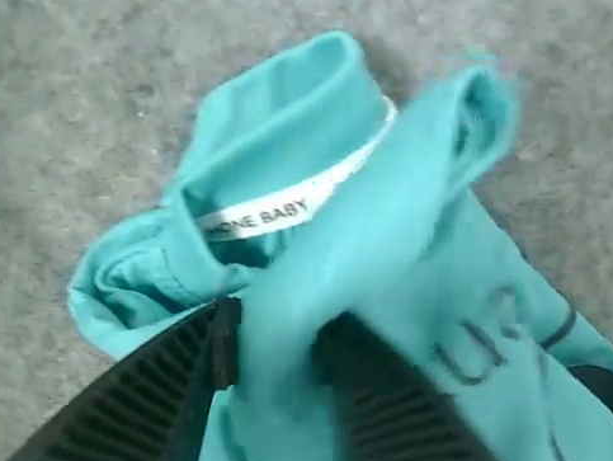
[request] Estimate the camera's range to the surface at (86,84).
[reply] Around 15.1 centimetres.
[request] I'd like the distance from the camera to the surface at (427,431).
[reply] Around 9.1 centimetres.
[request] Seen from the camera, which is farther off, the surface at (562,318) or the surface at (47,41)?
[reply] The surface at (562,318).
